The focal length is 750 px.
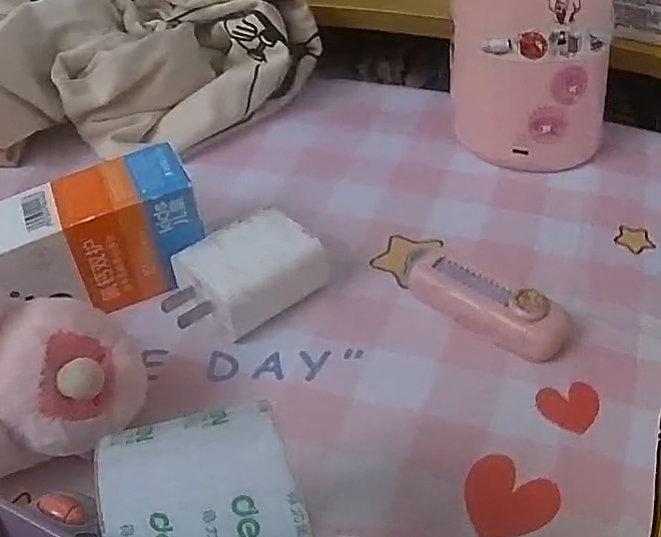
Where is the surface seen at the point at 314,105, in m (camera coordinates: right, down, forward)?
(-0.008, -0.099, 0.450)

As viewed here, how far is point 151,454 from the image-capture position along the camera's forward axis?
0.474 feet

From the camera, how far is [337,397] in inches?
11.10

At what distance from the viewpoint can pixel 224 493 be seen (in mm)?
137

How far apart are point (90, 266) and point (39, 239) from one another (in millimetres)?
28

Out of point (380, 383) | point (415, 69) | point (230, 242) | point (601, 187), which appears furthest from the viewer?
point (415, 69)

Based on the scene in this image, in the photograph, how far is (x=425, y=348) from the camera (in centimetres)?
29.8

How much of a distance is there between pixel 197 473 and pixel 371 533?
0.380ft

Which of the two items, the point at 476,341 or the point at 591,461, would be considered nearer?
the point at 591,461

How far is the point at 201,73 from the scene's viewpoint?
43.2 cm

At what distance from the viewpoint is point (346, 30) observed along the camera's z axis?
0.510 meters

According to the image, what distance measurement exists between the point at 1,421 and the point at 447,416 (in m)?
0.159

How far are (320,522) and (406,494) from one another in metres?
0.031

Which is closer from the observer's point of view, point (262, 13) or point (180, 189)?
point (180, 189)

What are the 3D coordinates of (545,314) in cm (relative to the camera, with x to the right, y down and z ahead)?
(8.4, 1.6, 28.5)

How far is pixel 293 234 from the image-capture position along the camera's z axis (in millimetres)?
316

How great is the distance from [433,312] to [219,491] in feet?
0.619

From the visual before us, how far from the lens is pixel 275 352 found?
0.301 meters

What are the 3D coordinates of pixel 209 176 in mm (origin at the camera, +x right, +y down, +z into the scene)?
(-64, -50, 402)

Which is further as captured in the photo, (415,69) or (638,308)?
(415,69)

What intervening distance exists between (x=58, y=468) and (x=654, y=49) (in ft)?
1.288

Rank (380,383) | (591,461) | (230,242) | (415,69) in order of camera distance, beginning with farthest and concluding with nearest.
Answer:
(415,69), (230,242), (380,383), (591,461)

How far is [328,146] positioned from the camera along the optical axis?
1.361 ft
